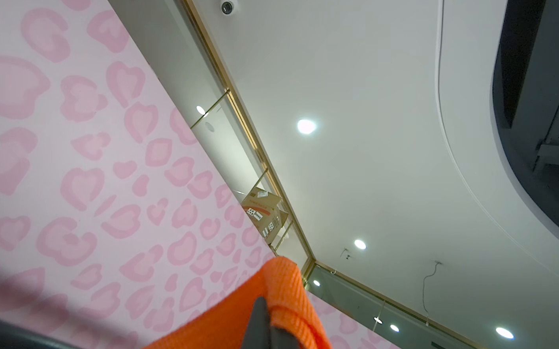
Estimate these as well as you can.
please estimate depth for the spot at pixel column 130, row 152 0.437 meters
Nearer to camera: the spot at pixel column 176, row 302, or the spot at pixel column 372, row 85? the spot at pixel column 176, row 302
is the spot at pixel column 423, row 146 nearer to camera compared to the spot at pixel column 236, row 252 no
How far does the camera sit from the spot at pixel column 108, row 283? 0.462 meters
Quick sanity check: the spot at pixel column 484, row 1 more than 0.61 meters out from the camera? yes
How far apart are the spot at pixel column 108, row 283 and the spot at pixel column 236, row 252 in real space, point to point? 0.307 meters
